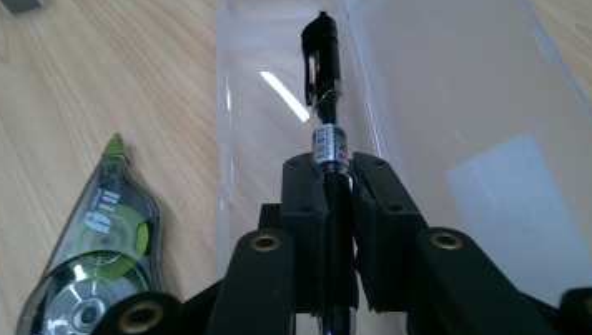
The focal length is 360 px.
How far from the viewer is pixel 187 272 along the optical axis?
15.2 cm

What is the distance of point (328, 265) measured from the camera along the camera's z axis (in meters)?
0.085

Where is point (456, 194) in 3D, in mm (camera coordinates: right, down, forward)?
(76, 13, 170)

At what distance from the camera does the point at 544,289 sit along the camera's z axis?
0.146 m

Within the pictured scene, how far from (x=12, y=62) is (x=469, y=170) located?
0.252 m

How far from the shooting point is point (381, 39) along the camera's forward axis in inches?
8.38

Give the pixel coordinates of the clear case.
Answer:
(481,124)

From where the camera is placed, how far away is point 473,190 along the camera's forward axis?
0.171 metres

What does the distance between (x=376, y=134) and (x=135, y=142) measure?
0.396 feet

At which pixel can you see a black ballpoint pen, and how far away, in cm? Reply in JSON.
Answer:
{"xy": [321, 57], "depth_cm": 13.1}

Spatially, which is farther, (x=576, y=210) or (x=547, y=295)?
(x=576, y=210)

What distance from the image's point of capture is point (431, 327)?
67 mm

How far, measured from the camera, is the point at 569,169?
0.176 metres

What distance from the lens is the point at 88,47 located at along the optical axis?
0.207 m

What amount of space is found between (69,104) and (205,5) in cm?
9.8

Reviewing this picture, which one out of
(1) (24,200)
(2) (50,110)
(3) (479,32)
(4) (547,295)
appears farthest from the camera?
(3) (479,32)

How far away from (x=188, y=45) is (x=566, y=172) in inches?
8.34

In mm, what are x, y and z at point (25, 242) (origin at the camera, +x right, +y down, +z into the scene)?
(-116, 32, 157)

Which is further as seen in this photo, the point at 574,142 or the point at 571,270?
the point at 574,142
